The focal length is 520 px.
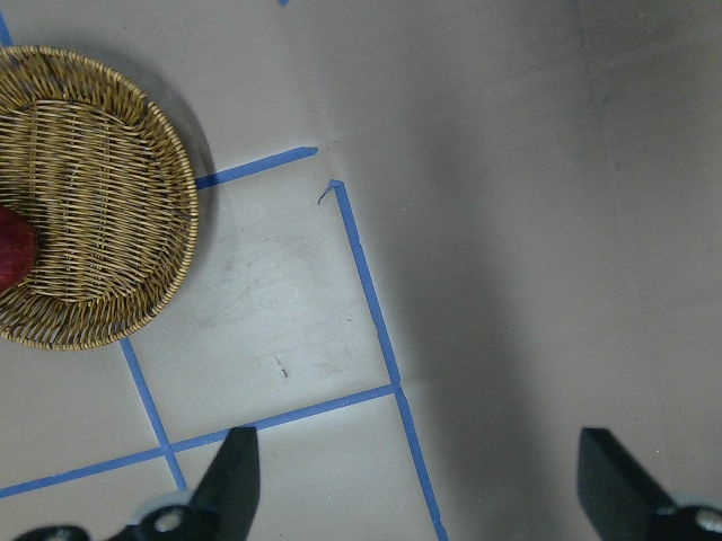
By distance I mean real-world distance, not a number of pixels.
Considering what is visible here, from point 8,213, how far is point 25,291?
0.263ft

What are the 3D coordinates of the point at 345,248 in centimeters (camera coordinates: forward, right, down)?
(47.4, -1.8, -1.9)

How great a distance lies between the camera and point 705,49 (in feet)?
1.46

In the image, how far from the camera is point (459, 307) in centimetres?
48.5

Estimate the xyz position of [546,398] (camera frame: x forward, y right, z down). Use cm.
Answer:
(50.2, 17.4, 12.4)

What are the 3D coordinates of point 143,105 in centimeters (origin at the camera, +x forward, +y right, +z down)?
(41.5, -17.7, -13.1)

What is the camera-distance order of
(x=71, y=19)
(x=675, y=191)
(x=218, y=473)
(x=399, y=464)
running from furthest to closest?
(x=399, y=464) → (x=675, y=191) → (x=71, y=19) → (x=218, y=473)

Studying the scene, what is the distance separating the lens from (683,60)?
0.45m

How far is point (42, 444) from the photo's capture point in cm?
50.8

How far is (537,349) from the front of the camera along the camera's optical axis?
1.618 feet

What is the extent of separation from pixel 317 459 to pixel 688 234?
1.337 feet

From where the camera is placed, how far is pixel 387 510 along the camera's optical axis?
523mm

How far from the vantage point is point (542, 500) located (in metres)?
0.52

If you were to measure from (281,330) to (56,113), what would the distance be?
10.55 inches

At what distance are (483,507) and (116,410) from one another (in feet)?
1.22

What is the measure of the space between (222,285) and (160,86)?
181 millimetres

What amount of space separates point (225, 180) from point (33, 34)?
0.654ft

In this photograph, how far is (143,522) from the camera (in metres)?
0.10

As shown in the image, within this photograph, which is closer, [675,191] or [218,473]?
[218,473]

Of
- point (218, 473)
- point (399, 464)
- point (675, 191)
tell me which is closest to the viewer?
point (218, 473)

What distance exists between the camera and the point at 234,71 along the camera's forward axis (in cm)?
44.5

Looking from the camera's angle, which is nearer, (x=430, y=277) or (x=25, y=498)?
(x=430, y=277)
